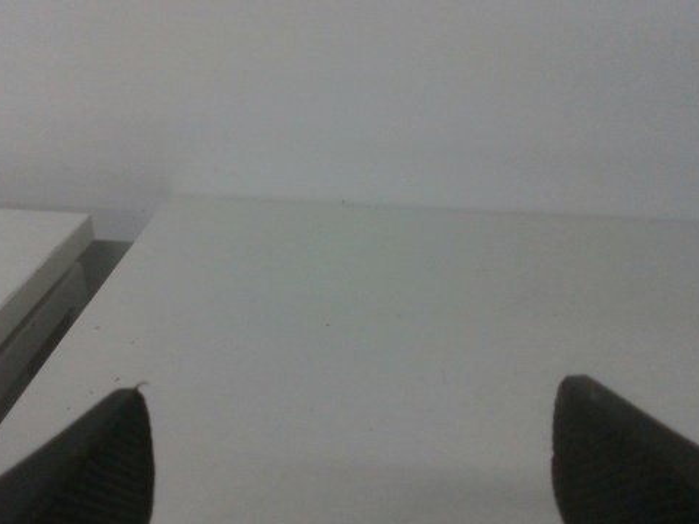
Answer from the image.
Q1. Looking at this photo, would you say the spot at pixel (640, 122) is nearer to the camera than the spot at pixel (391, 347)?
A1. Nope

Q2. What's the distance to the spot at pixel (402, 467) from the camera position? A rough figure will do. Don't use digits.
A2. Thirty-four centimetres

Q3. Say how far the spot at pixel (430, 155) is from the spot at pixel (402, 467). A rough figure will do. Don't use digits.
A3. Thirty-four centimetres

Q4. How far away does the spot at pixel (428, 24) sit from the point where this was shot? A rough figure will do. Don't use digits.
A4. Fifty-six centimetres

